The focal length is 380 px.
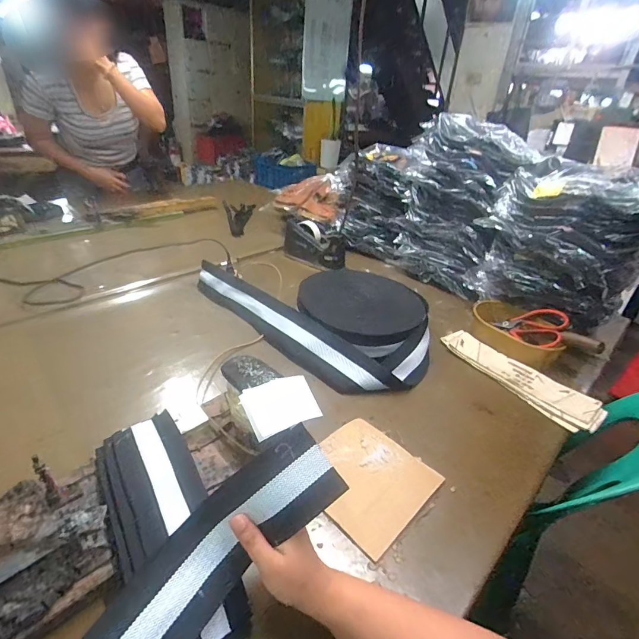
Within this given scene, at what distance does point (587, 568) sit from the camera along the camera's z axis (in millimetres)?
1146

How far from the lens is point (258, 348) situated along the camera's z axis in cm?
75.2

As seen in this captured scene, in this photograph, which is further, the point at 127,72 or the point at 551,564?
the point at 127,72

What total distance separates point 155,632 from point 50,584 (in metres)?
0.12

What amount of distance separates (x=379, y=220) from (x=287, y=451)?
0.96 m

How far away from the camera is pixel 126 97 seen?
140.4 centimetres

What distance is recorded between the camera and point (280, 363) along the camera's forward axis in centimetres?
72.6

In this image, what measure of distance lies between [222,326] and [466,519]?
1.882ft

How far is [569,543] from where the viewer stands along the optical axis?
3.933 ft

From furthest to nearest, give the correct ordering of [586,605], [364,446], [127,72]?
[127,72] → [586,605] → [364,446]

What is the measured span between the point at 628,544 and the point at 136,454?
1.60m

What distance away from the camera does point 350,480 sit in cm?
51.8

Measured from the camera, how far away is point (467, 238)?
968 millimetres

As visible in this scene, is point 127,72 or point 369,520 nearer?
point 369,520

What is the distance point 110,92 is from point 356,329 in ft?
4.65

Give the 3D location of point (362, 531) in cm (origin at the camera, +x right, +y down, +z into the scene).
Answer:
(5.3, 26.0, 46.1)

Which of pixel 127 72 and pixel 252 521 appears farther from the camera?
pixel 127 72

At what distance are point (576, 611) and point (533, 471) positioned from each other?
0.86 m

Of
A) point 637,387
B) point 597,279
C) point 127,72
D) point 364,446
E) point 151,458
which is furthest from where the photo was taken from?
point 637,387

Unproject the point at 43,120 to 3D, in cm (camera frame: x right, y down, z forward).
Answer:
(-108.9, -78.7, 148.4)

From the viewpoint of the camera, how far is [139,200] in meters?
1.75

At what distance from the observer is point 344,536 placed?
454 millimetres

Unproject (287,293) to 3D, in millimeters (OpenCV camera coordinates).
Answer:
(-99, -83, 1175)
